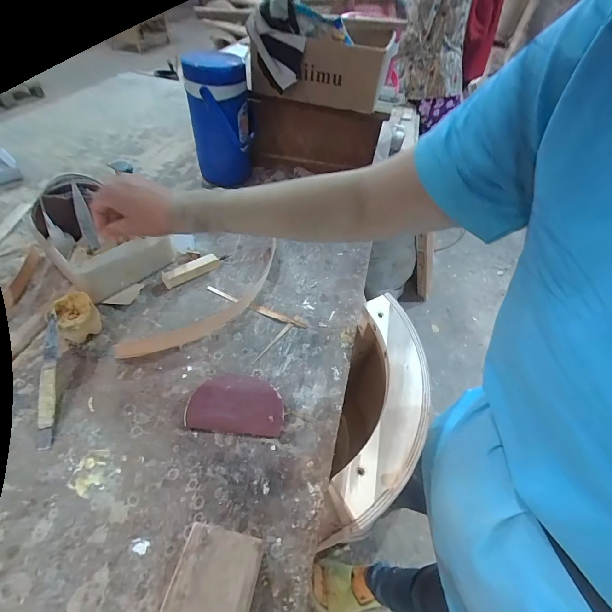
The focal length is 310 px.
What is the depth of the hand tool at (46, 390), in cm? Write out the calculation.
Opposite edges: (52, 313), (44, 450)
Real span across the line of sight ≈ 16.9 cm
Span in pixels = √((52 − 44)² + (450 − 313)²) = 137 px
Distance from the camera = focal length × real span / span in pixels = 310 × 16.9 / 137 = 38.2 cm
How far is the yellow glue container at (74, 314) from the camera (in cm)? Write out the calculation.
Opposite edges: (62, 296), (88, 338)
Real span across the line of sight ≈ 7.0 cm
Span in pixels = √((88 − 62)² + (338 − 296)²) = 49 px
Distance from the camera = focal length × real span / span in pixels = 310 × 7.0 / 49 = 44.3 cm
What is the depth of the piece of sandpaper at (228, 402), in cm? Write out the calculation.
Opposite edges: (187, 403), (284, 413)
Real span across the line of sight ≈ 12.7 cm
Span in pixels = √((284 − 187)² + (413 − 403)²) = 98 px
Distance from the camera = focal length × real span / span in pixels = 310 × 12.7 / 98 = 40.2 cm
